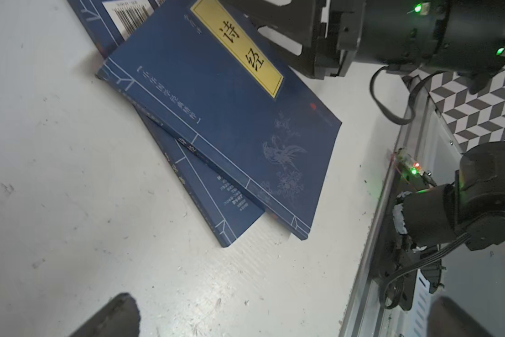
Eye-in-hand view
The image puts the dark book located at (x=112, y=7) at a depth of 22.8 cm.
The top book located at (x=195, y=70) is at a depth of 23.9 cm.
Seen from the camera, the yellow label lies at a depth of 26.0 cm.
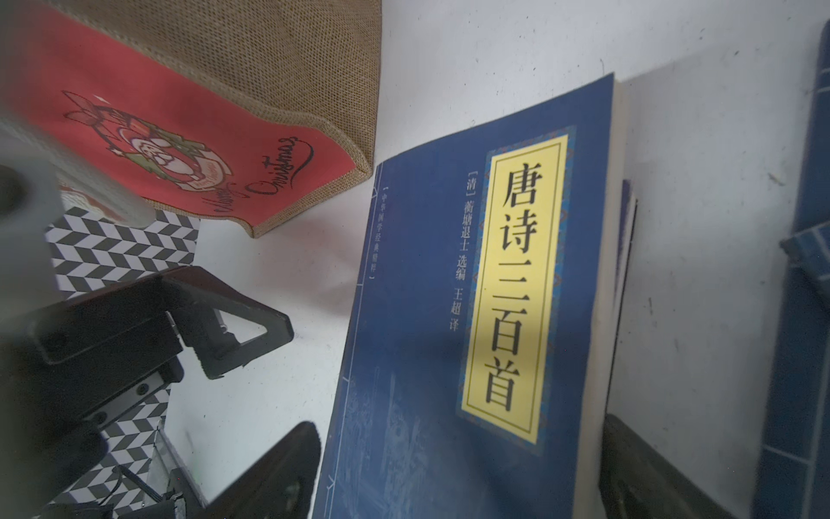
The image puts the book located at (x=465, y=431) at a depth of 9.5 cm.
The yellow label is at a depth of 9.4 cm.
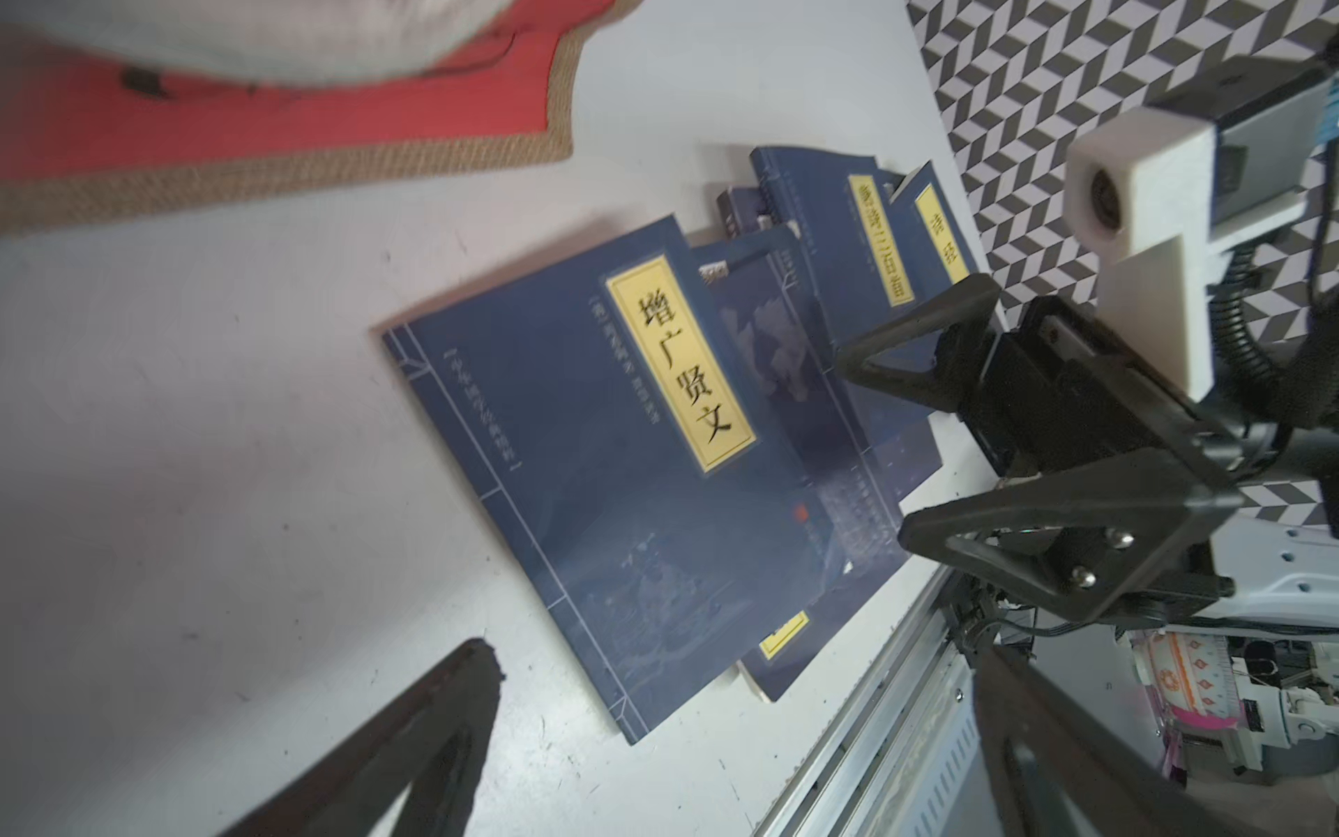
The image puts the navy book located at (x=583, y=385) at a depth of 20.9 cm.
